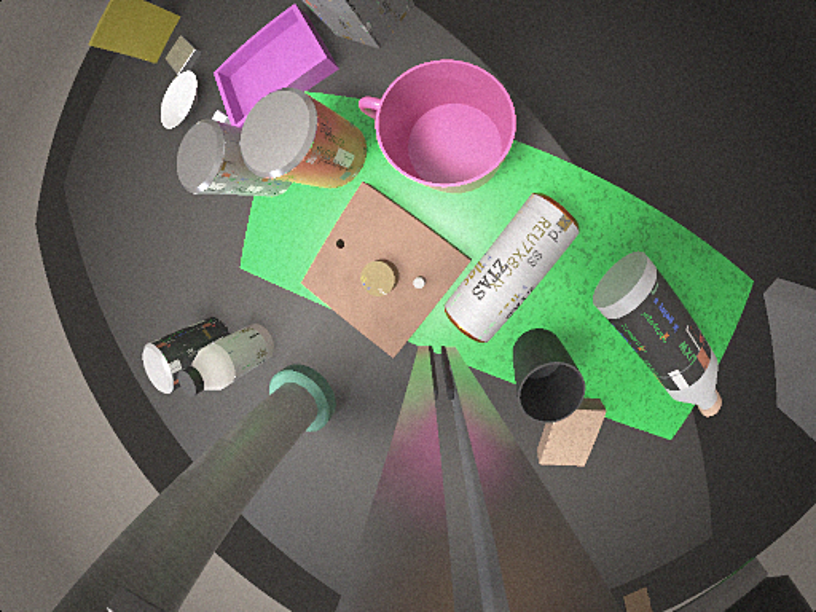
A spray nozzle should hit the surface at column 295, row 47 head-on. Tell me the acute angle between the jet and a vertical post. Roughly 0°.
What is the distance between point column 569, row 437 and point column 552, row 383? Roughly 7 cm.
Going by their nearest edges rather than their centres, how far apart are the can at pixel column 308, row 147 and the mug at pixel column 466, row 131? Roughly 2 cm.
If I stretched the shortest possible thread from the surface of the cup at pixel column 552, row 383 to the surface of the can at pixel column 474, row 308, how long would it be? Roughly 3 cm.
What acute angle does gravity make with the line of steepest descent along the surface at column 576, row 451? Roughly 90°.
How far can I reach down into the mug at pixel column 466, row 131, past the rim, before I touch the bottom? Roughly 8 cm.
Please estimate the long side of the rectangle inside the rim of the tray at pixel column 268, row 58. Roughly 12 cm.
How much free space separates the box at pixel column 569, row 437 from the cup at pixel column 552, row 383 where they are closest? Roughly 3 cm.
